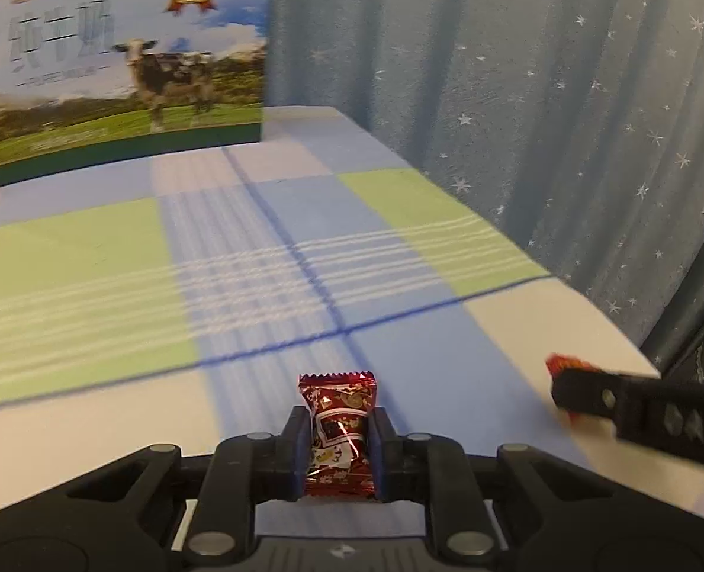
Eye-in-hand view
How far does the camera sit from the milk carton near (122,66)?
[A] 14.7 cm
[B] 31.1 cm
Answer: [B] 31.1 cm
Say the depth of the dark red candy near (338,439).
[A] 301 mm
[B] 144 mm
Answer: [B] 144 mm
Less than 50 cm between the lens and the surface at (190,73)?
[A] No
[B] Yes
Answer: [B] Yes
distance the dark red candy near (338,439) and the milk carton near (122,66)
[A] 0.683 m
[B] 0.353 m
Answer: [B] 0.353 m
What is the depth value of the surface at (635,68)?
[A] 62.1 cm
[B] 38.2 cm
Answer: [A] 62.1 cm
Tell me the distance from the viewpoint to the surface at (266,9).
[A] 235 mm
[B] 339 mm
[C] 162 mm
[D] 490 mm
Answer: [B] 339 mm
